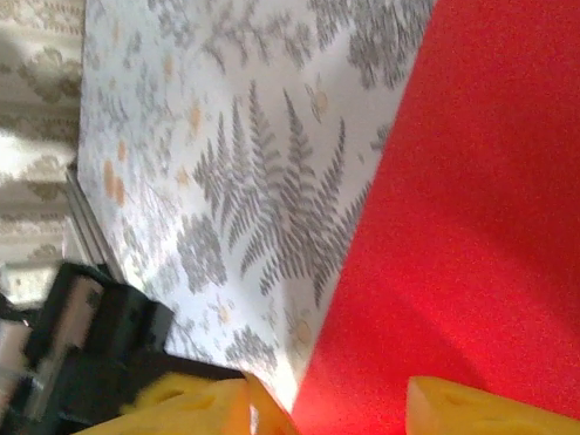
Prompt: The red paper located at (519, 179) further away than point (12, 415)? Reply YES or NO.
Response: NO

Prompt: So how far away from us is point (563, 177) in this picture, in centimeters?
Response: 11

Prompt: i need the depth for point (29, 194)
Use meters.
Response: 0.65

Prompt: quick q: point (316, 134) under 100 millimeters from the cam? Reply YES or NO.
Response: NO

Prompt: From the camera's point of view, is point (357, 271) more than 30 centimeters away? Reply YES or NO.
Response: NO

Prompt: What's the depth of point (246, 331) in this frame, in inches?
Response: 10

